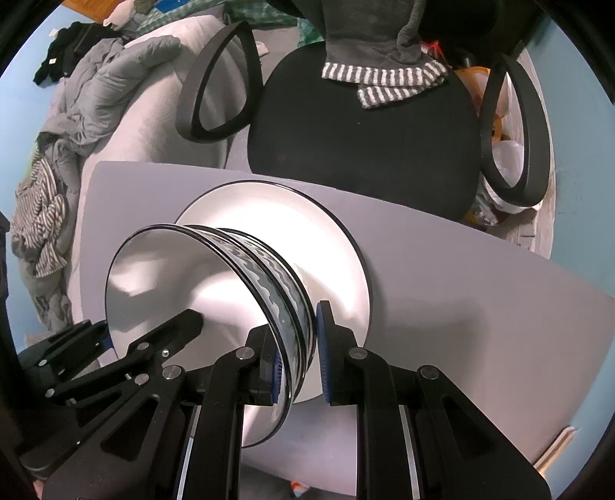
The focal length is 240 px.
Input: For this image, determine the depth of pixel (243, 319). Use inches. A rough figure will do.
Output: About 5 inches.
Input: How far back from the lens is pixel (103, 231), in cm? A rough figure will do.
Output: About 26 centimetres.
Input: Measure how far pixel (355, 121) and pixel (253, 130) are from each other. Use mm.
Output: ~196 millimetres
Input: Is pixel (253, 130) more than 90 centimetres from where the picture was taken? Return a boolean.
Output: False
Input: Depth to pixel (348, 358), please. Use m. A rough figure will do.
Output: Roughly 0.08 metres.
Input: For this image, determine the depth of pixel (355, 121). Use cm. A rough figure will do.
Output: It's about 37 centimetres away.
